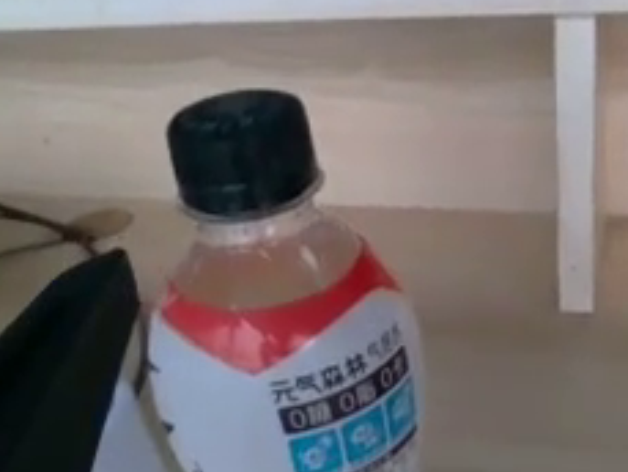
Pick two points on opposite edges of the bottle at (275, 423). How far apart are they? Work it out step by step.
Real span ≈ 5.5 cm
Endpoints: (169, 435), (418, 408)
Span in the image = √((418 - 169)² + (435 - 408)²) = 250 px
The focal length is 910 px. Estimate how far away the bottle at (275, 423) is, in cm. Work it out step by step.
Distance = focal length · real span / span in the image = 910 · 5.5 / 250 = 20.0 cm
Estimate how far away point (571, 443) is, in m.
0.385
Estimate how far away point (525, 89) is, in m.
0.489
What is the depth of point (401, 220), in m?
0.551
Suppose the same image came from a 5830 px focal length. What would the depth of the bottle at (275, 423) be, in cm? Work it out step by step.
Distance = focal length · real span / span in the image = 5830 · 5.5 / 250 = 128.3 cm
